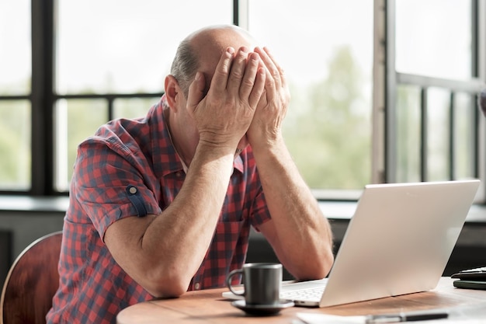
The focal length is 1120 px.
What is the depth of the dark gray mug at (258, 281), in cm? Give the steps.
Edges: (226, 281), (281, 281)
Physical size ≈ 8.6 cm
Size in pixels = 281 - 226 = 55 px
Depth = focal length · physical size / size in pixels = 1120 · 8.6 / 55 = 175.1 cm
